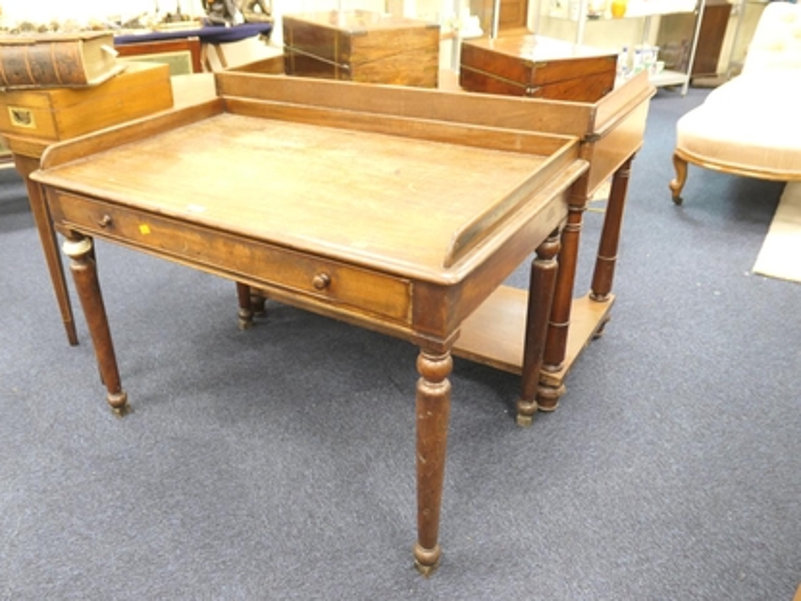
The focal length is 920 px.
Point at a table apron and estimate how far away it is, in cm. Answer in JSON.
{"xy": [243, 261], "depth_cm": 176.8}
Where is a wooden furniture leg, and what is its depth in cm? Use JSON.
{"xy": [563, 299], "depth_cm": 217.8}
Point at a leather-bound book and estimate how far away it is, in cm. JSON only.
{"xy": [33, 60], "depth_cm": 211.9}
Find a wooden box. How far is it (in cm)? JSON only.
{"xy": [79, 106], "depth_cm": 218.6}
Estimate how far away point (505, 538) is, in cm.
198.4
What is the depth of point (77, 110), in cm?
218.7
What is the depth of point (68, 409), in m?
2.439
